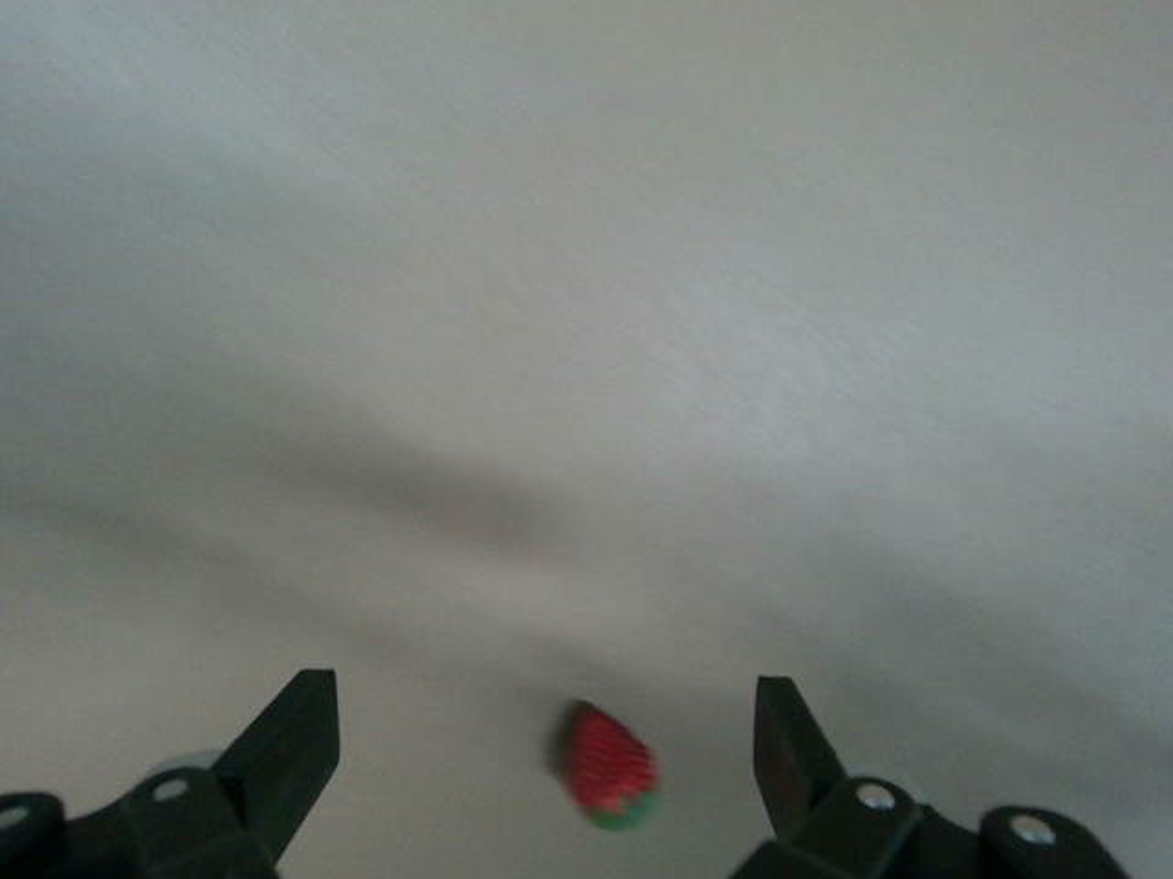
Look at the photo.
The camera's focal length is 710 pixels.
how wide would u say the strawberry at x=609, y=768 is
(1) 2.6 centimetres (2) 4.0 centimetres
2

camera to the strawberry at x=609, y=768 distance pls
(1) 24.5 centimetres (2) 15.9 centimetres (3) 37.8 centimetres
1

